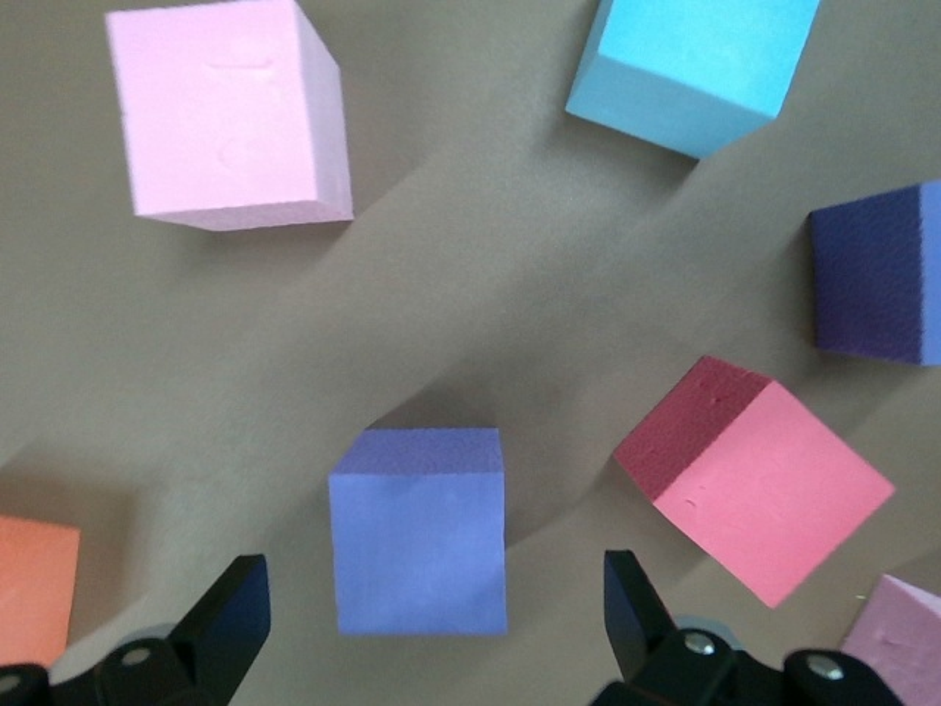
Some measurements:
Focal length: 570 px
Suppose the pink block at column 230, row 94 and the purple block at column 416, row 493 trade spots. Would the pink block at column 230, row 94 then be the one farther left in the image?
no
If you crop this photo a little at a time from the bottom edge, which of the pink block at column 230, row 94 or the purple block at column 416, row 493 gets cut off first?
the purple block
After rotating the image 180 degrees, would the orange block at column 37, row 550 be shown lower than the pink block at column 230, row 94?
no
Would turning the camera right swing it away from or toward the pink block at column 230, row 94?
away from
